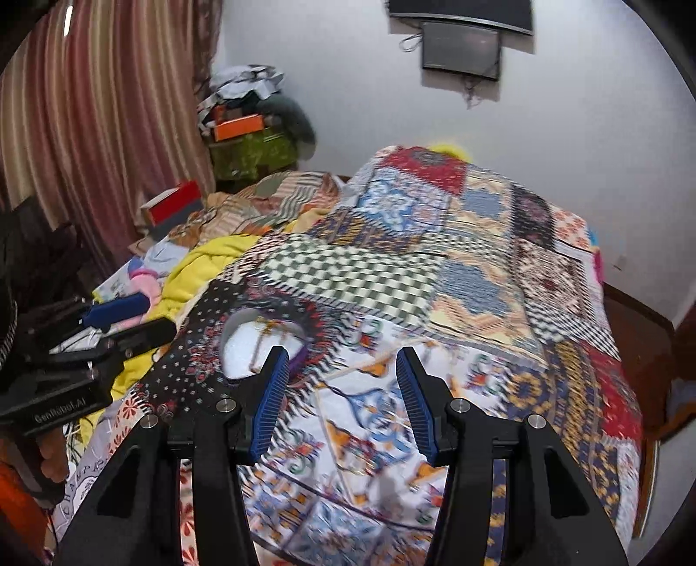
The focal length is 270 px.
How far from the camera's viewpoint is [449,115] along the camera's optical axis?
1.115m

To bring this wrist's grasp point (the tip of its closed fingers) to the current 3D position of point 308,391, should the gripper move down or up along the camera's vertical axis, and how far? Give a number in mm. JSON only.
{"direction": "down", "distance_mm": 71}

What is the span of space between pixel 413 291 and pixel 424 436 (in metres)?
0.278

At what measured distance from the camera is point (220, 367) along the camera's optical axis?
0.283 metres

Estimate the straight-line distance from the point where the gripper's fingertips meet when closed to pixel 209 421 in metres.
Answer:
0.074

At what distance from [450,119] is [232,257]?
1.305m

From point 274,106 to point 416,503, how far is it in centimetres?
174.6

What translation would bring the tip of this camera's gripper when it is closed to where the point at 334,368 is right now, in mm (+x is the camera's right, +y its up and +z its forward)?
(-6, -52, 157)

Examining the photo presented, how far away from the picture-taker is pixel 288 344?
281 millimetres

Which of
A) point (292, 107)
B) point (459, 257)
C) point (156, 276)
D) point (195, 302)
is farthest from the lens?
point (292, 107)

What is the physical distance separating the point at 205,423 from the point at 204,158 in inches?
75.36

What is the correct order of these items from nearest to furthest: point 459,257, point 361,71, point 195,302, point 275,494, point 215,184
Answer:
point 275,494
point 195,302
point 459,257
point 361,71
point 215,184

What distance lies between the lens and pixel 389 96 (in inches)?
47.14

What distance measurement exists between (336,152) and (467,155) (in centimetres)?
83.5

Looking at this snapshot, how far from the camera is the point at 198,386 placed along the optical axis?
26.9 centimetres

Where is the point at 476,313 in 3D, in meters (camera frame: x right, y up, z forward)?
(0.180, -0.033, 0.319)

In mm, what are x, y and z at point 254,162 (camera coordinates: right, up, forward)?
(-501, 748, 1418)

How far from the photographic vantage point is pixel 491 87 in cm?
88.7

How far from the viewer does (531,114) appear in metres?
0.860

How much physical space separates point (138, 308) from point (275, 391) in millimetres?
152

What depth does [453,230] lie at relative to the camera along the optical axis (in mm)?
569

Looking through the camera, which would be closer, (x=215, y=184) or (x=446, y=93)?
(x=446, y=93)

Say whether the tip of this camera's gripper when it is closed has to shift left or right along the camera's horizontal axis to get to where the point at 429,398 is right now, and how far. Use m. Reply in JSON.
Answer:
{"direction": "right", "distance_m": 0.029}

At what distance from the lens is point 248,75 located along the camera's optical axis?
1.181 m

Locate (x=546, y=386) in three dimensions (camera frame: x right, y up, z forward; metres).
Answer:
(0.232, -0.110, 0.220)

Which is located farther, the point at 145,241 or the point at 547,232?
the point at 145,241

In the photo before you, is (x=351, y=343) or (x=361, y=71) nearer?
(x=351, y=343)
